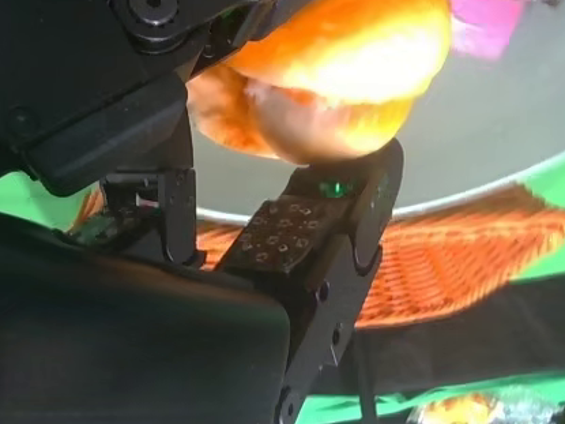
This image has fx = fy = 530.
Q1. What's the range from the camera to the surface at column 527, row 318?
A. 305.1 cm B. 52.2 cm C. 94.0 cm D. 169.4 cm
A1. C

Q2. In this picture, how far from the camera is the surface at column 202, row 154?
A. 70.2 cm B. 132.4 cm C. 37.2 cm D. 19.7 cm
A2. D

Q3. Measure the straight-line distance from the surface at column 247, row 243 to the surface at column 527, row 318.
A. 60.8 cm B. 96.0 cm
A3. B

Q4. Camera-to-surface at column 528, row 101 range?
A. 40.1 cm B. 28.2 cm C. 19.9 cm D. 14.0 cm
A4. C

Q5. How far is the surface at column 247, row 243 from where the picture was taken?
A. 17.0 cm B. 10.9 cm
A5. B

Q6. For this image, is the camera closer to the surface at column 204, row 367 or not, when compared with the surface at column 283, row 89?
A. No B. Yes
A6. B

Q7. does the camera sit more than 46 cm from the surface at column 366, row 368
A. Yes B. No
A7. A

